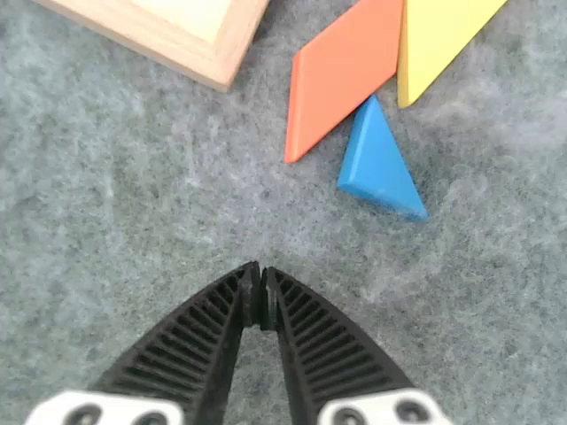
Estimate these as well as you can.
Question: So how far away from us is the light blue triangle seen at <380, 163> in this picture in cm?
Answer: approximately 13.3 centimeters

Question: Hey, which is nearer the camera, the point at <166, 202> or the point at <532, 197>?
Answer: the point at <166, 202>

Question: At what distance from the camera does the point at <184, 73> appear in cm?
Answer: approximately 12.4 centimeters

